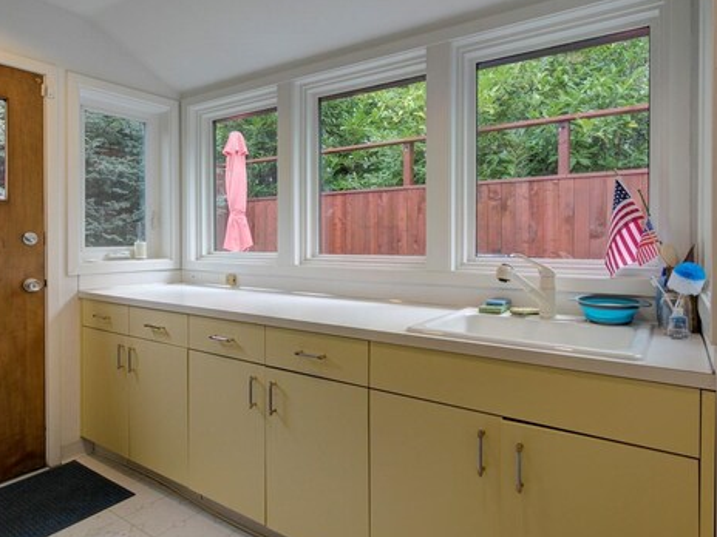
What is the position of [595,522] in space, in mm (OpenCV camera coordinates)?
(587, 629, 1180)

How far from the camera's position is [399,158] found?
7.64 ft

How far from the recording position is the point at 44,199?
2.37 metres

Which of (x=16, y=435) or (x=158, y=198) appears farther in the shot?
(x=158, y=198)

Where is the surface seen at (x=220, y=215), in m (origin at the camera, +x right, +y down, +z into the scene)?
(-0.92, -0.35, 3.09)

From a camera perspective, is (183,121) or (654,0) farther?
(183,121)

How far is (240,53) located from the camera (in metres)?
2.56

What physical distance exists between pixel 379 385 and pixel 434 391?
0.64 feet

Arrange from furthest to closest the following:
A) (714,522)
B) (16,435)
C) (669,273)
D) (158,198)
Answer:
1. (158,198)
2. (16,435)
3. (669,273)
4. (714,522)

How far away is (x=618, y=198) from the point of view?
5.65 feet

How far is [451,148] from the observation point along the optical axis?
81.2 inches

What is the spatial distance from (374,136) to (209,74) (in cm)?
115

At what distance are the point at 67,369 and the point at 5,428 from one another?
37 centimetres

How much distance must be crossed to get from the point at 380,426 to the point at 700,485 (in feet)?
2.71

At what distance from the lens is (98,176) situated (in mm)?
2736

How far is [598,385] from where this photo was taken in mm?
1165

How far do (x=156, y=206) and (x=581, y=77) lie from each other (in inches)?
99.6

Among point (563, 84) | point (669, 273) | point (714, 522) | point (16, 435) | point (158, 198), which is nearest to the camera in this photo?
point (714, 522)

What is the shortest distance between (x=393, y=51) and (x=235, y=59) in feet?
3.15

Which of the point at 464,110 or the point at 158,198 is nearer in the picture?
the point at 464,110

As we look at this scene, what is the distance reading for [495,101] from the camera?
6.77ft

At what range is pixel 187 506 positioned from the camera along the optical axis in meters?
2.12

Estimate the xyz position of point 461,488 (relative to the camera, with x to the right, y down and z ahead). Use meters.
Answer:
(0.30, 0.64, 1.37)
